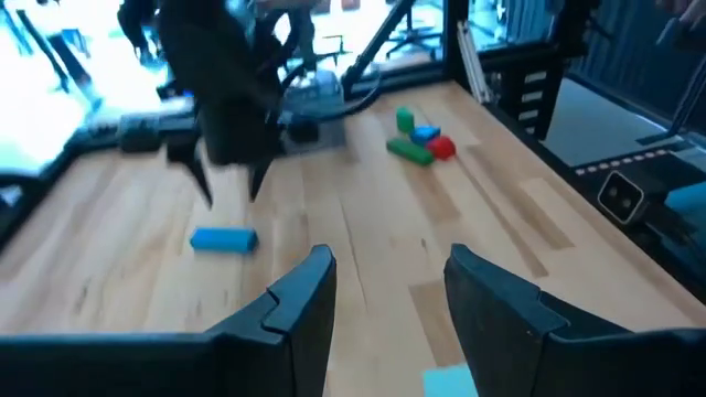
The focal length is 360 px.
Is the arm lined up on the smooth green cylinder at (400, 147), give or take 40 millimetres? Return a boolean.

false

distance camera the smooth green cylinder at (400, 147)

The camera is 515 millimetres from the smooth green cylinder at (400, 147).

